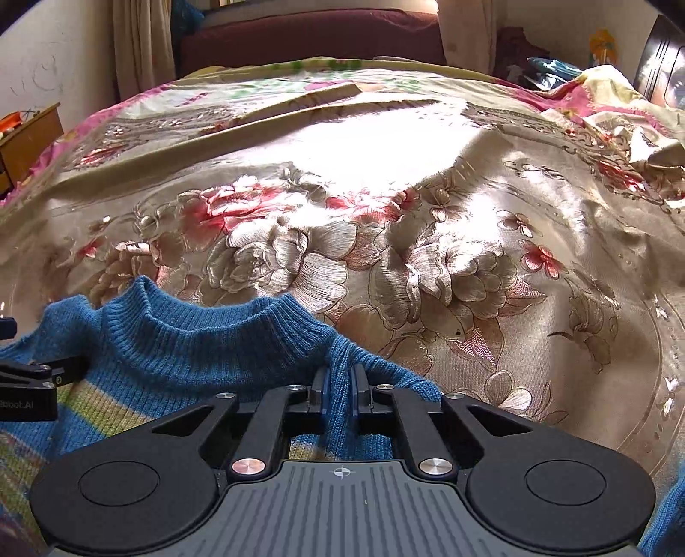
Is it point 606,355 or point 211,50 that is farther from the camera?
point 211,50

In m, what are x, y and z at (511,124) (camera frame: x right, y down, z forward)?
(0.292, -0.296, 0.440)

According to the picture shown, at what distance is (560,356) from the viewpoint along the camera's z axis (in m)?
0.152

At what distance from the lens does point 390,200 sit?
0.256 m

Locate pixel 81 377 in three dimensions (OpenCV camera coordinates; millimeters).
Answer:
(-178, 56, 157)

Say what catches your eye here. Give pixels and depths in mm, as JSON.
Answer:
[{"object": "dark red sofa", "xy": [308, 38], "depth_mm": 1366}]

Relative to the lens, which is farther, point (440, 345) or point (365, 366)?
point (440, 345)

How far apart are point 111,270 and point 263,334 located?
18.4 cm

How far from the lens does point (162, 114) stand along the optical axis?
60.1cm

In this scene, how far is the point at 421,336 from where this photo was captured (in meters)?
0.174

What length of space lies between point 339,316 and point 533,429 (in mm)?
135

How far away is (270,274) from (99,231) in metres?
0.223

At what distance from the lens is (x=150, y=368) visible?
0.157m

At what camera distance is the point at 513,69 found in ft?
3.858

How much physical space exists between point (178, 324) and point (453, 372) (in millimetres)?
163

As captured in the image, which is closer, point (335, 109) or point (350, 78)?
point (335, 109)

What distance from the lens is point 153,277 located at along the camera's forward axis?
222 millimetres

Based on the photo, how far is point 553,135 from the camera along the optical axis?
1.422 ft
